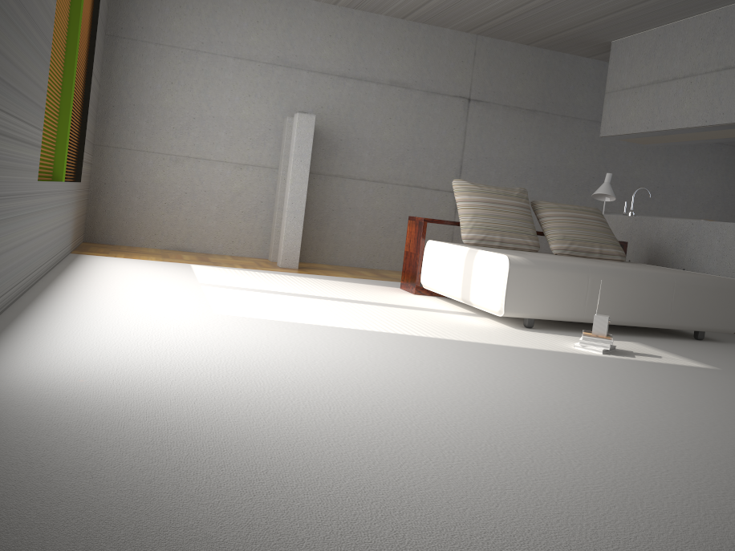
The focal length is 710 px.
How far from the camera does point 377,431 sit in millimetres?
2383

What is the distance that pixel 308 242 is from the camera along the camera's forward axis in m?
8.67

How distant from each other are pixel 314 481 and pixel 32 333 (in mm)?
1911

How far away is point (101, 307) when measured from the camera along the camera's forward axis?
4.04 meters

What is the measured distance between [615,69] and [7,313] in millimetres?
7362

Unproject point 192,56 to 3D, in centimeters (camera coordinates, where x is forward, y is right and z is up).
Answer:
(800, -200, 251)

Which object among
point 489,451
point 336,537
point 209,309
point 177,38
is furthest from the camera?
point 177,38

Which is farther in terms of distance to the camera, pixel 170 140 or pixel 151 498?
pixel 170 140

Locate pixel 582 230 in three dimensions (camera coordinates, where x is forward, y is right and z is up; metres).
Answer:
(6.63, 2.01, 0.42)

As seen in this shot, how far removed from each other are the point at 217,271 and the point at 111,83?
2.83 meters

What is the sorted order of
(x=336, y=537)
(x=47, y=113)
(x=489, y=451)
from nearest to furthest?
(x=336, y=537) < (x=489, y=451) < (x=47, y=113)

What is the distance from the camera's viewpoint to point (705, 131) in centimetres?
729

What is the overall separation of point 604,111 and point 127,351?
23.6 ft

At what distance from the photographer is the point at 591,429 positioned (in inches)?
107

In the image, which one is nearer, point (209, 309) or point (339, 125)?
point (209, 309)

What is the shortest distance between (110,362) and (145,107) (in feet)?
18.8

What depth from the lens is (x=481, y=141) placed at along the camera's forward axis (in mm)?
9176

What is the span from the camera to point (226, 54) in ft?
26.6

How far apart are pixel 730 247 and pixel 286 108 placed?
16.5 ft

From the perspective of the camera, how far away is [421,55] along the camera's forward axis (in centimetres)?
880

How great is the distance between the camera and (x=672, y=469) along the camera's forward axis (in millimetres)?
2353

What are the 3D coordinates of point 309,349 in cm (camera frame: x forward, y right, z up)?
(357, -29, -37)

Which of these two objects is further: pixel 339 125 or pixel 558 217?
pixel 339 125
